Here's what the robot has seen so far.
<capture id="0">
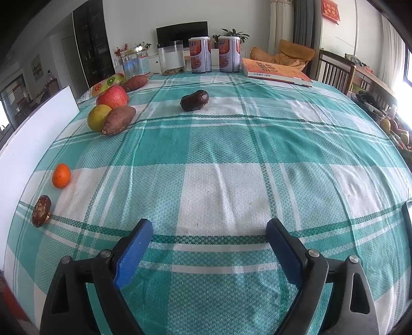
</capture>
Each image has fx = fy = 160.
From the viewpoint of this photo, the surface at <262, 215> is 12.1 centimeters away.
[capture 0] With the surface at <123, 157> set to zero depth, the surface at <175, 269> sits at -7.8 centimeters.
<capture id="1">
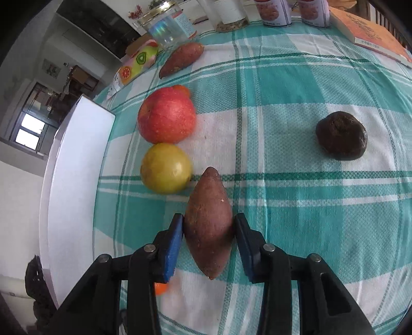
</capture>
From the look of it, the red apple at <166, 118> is 13.8 centimeters from the camera.
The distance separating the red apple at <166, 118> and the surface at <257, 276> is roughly 14.2 centimeters.
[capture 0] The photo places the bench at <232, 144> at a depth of 17.9 centimeters.
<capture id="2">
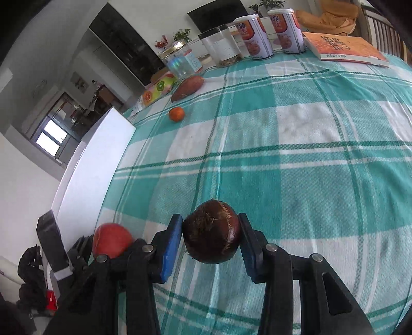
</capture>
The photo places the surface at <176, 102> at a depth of 36.2 centimeters.
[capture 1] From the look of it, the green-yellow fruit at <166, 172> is 13.2 centimeters from the camera.
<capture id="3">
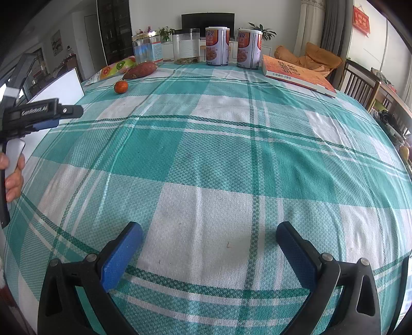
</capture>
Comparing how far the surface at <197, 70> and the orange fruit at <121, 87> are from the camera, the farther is the surface at <197, 70>.
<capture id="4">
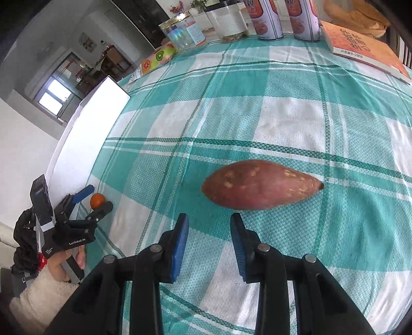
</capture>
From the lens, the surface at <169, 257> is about 7.1 centimeters away.
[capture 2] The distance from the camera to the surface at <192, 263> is 14.5 centimeters.
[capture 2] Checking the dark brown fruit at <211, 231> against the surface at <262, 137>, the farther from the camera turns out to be the surface at <262, 137>.
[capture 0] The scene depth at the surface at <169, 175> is 15.2 centimeters.
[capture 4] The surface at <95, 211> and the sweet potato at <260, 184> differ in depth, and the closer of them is the sweet potato at <260, 184>.
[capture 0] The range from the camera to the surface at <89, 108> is 32.7 centimeters.
